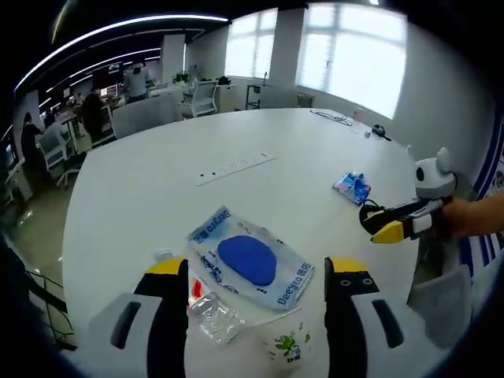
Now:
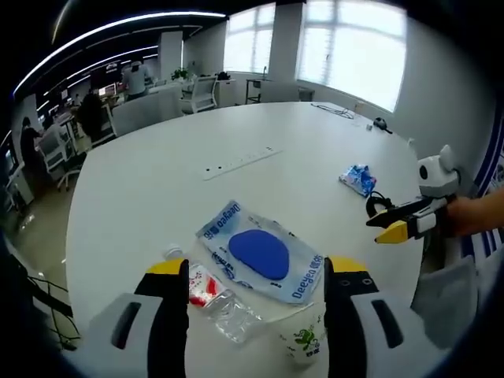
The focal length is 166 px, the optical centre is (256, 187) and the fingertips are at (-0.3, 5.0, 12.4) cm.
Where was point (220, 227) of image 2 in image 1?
[210, 232]
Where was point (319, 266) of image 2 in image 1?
[306, 274]
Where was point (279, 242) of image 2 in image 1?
[267, 248]
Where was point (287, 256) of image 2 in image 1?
[275, 262]
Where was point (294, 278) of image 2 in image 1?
[280, 284]
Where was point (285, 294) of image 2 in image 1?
[270, 300]
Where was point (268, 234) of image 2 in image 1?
[257, 240]
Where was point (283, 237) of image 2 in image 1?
[271, 244]
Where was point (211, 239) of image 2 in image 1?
[200, 243]
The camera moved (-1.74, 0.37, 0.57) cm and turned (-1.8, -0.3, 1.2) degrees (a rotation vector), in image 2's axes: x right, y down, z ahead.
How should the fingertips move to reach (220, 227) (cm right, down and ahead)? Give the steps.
Match in image 1: (210, 232)
Lens distortion: small
Corrected for the turn = (210, 232) rotated by (1.8, 0.3, -1.2) degrees = (212, 227)
Parallax in x = 212 - 220 = -8 px, too small to triangulate
Depth by eye ≈ 28.5 cm
Right of the camera ≈ -6.4 cm
Down from the camera ≈ 7.3 cm
From the fingertips = (right, down, depth) - fingertips = (-6.4, 7.3, 28.5) - (-0.3, 5.0, 12.4) = (-6.1, 2.3, 16.1) cm
Is that point where the fingertips would close? no
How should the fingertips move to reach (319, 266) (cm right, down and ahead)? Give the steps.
Match in image 1: (306, 274)
Lens distortion: too large to triangulate
Depth by eye ≈ 23.8 cm
Right of the camera ≈ 10.3 cm
Down from the camera ≈ 13.1 cm
From the fingertips = (right, down, depth) - fingertips = (10.3, 13.1, 23.8) - (-0.3, 5.0, 12.4) = (10.6, 8.1, 11.4) cm
Is that point where the fingertips would close? no
